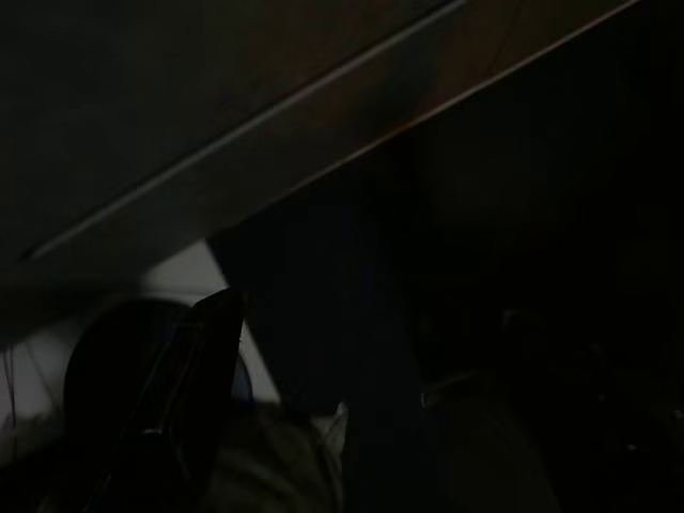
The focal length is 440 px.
the depth at the spot at (282,408), in millimeters? No need to be exact.
Answer:
627 mm
How much distance separates the camera from the spot at (253,34), in millimeters? No need to be exact.
Answer:
236 mm
Verify: the spot at (157,118) has smaller depth from the camera than the spot at (302,100). Return a boolean.
Answer:
True
